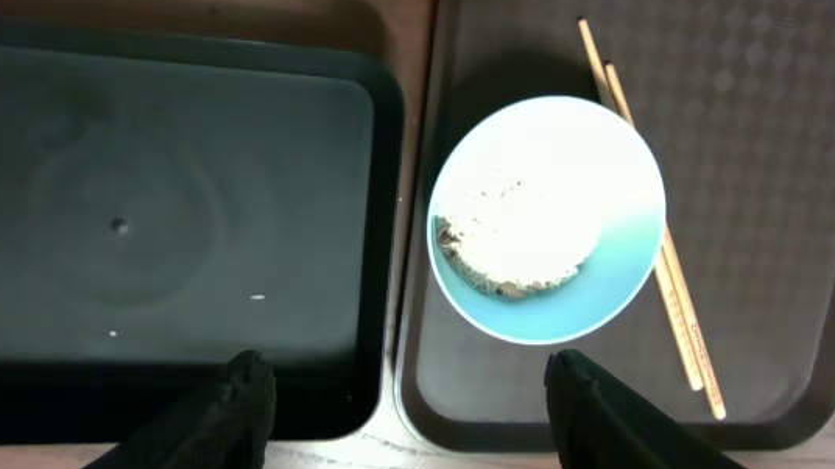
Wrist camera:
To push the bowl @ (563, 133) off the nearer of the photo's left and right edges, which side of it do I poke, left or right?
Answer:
left
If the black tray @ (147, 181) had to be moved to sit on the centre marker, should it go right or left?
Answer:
right
